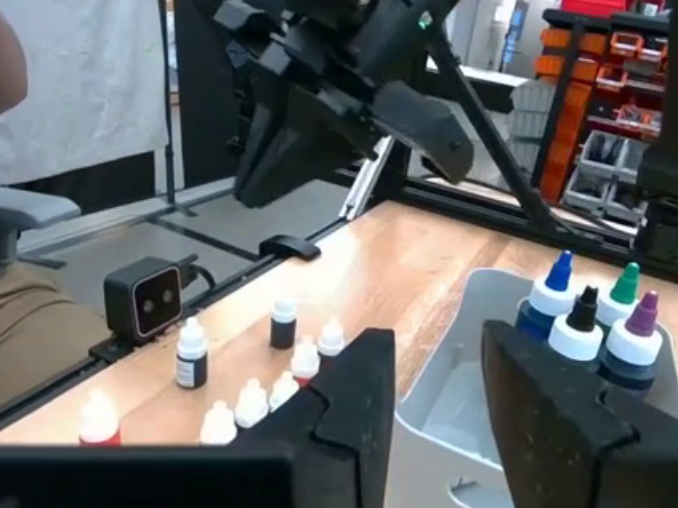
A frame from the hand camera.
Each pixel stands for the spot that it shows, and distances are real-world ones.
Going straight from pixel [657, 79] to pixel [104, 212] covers 2.43m.
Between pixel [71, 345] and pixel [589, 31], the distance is 2.30m.
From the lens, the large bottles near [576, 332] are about 0.28m away.
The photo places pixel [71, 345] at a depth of 0.72m.
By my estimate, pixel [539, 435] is 0.07m from the camera.
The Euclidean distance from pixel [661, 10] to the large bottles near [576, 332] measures 2.29m.
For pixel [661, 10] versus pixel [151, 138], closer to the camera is pixel [661, 10].
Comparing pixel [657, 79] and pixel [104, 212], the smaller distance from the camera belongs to pixel [657, 79].
